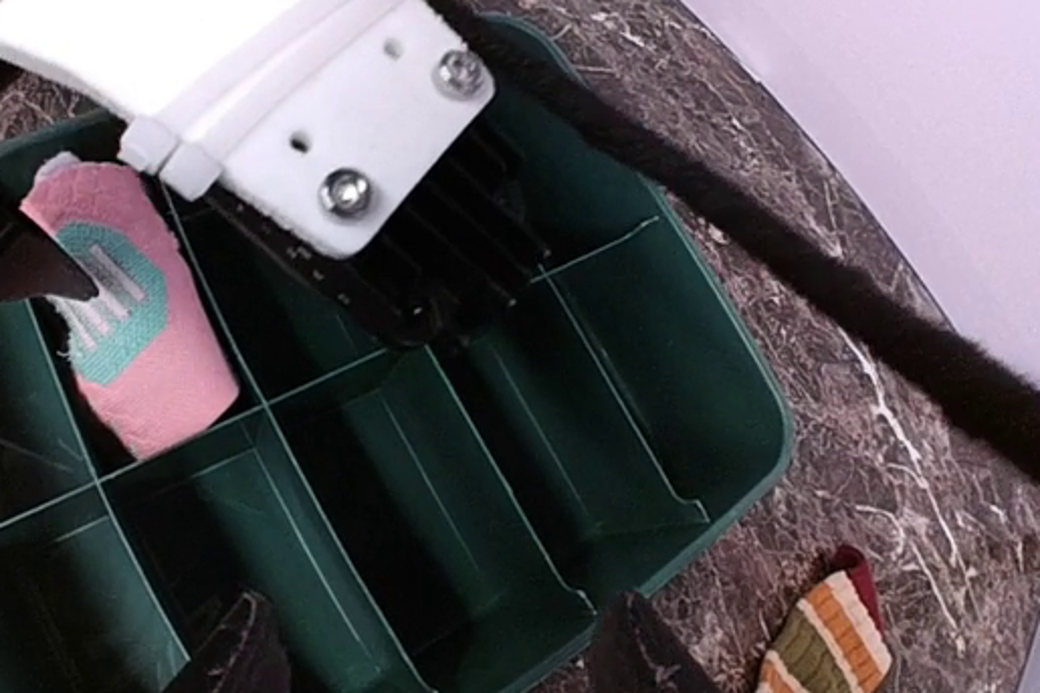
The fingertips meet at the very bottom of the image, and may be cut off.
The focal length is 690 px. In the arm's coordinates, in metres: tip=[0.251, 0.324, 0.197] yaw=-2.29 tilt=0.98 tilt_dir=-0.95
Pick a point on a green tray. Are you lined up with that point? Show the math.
Green tray: pixel (435, 512)
Where the gripper would land if lowered vertically: (290, 657)
Error right in the image ≈ 0.057 m
Error up in the image ≈ 0.064 m
Image right, in the arm's axes = (cos(yaw), sin(yaw)) = (cos(-2.29), sin(-2.29)) = (-0.659, -0.752)
Image up, in the arm's axes = (-sin(yaw), cos(yaw)) = (0.752, -0.659)
Move = error right × image right + error up × image up = 0.057 × (-0.659, -0.752) + 0.064 × (0.752, -0.659) = (0.011, -0.085) m
Target = tip + move = (0.251, 0.324) + (0.011, -0.085) = (0.262, 0.239) m
Length of the move = √(0.011² + (-0.085)²) = 0.086 m
Lined up (within 0.02 m)? 0.086 ≥ 0.02, so no
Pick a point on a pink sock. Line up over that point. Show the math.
Pink sock: pixel (146, 356)
Where the gripper would land if lowered vertically: (290, 657)
Error right in the image ≈ -0.062 m
Error up in the image ≈ 0.086 m
Image right, in the arm's axes = (cos(yaw), sin(yaw)) = (cos(-2.29), sin(-2.29)) = (-0.659, -0.752)
Image up, in the arm's axes = (-sin(yaw), cos(yaw)) = (0.752, -0.659)
Move = error right × image right + error up × image up = -0.062 × (-0.659, -0.752) + 0.086 × (0.752, -0.659) = (0.106, -0.010) m
Target = tip + move = (0.251, 0.324) + (0.106, -0.010) = (0.357, 0.314) m
Length of the move = √(0.106² + (-0.010)²) = 0.106 m
Lined up to begin with (within 0.02 m)? 0.106 ≥ 0.02, so no
